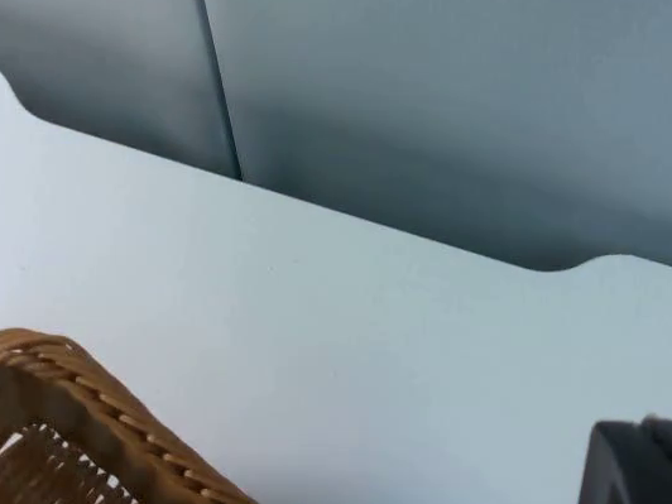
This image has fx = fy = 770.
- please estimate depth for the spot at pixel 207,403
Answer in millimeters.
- 439 mm
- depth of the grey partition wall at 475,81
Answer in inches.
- 17.4 in
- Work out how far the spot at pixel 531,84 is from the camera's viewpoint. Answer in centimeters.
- 42.8 cm
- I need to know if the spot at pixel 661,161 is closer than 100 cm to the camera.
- yes
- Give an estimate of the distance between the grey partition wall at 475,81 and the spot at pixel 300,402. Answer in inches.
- 8.2 in
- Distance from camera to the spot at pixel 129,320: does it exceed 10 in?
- yes
